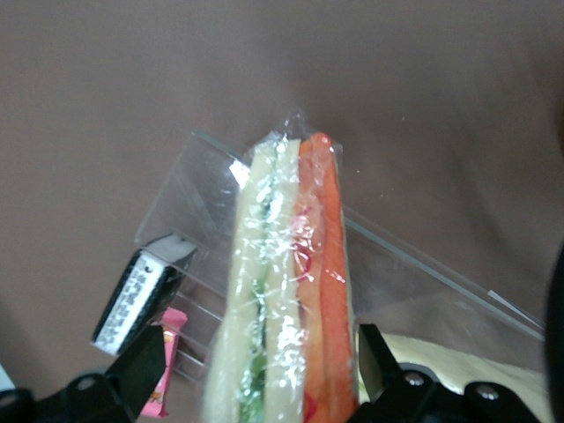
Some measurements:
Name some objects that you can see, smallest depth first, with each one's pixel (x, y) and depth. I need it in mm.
- black wrapped snack: [151, 280]; 217 mm
- clear plastic container: [400, 289]; 347 mm

